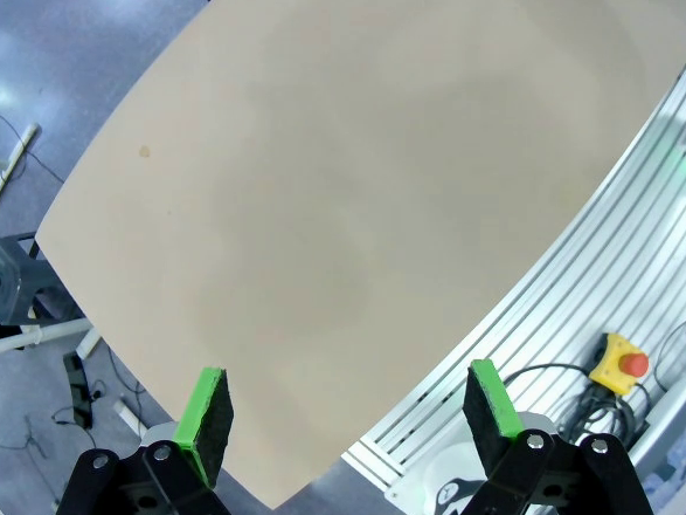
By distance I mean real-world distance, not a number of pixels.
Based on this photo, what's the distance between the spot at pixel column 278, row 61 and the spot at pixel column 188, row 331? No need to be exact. They're about 39 centimeters apart.
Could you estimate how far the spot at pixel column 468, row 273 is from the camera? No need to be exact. It's roughly 51 centimeters from the lens.
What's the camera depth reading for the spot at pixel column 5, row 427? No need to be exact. 168 centimeters or so.
